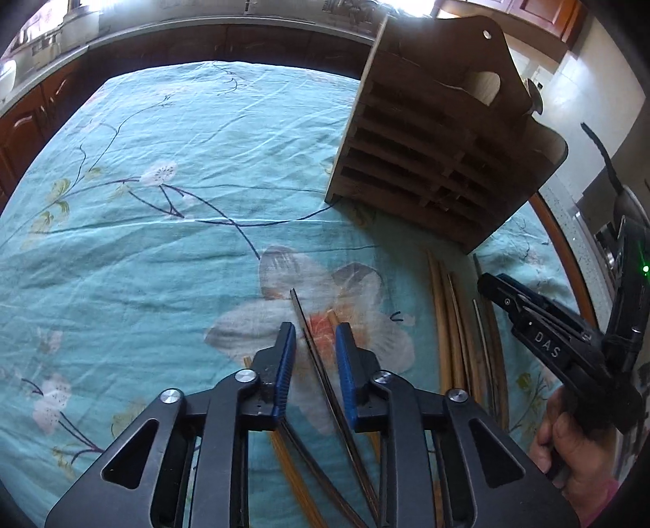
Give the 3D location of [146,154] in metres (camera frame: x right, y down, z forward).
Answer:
(-0.144, -0.097, 0.166)

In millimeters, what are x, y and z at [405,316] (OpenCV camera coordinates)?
(58, 31, 148)

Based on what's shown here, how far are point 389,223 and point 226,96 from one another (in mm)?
245

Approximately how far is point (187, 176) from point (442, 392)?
9.05 inches

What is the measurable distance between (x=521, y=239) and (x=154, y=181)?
0.401 metres

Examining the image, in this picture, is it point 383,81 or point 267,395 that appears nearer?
point 267,395

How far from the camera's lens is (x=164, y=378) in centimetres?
9.7

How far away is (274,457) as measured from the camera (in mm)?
92

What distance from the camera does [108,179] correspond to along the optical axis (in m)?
0.144

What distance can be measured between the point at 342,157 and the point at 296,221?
0.170 feet

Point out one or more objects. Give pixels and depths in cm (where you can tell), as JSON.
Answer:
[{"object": "light wooden chopstick", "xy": [334, 319]}, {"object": "pan handle", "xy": [613, 174]}, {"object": "cloth-covered table", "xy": [163, 244], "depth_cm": 13.2}, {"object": "slatted wooden utensil holder", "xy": [443, 163], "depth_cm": 13.3}, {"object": "dark chopstick", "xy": [303, 321], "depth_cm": 13.1}]

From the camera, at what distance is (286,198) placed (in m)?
0.173

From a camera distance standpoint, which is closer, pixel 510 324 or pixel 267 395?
pixel 267 395

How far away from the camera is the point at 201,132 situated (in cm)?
19.4

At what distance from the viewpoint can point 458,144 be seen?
0.119 meters

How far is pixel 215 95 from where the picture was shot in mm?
238

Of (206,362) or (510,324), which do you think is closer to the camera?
(206,362)

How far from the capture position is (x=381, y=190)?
16.3 cm
